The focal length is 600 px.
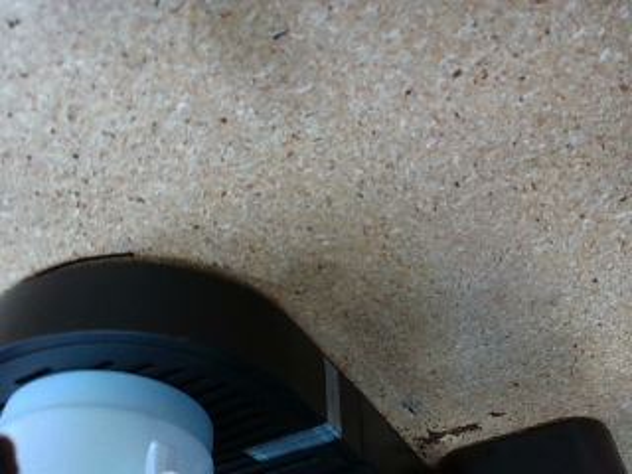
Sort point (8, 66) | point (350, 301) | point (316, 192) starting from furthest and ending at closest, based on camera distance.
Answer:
point (350, 301) > point (316, 192) > point (8, 66)

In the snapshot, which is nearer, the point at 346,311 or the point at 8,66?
the point at 8,66

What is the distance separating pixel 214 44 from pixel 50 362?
0.10m

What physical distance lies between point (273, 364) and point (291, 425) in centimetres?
2.9

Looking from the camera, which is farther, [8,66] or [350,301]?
[350,301]

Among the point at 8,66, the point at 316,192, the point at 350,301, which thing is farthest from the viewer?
the point at 350,301

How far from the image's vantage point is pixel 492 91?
15.3cm

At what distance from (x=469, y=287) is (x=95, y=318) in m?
0.12

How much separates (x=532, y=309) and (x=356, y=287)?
0.206ft

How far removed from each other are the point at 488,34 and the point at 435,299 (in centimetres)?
9.2

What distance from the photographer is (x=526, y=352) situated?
226mm

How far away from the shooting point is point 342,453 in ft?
0.69

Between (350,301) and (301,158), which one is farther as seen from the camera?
(350,301)

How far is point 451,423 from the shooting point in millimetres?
257

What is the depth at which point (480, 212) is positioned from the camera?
0.587 feet

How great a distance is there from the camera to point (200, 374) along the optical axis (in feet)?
0.58

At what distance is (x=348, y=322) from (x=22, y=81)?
0.12m

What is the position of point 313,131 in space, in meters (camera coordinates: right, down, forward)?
(-0.003, -0.027, 0.158)

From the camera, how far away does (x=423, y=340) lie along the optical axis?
219 mm

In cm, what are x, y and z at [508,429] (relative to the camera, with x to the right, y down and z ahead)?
(7.8, 8.3, 26.2)

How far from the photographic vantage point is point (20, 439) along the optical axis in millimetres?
162

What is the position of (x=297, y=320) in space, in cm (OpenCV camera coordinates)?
(-1.0, 2.9, 20.8)

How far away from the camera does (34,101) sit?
0.15 metres
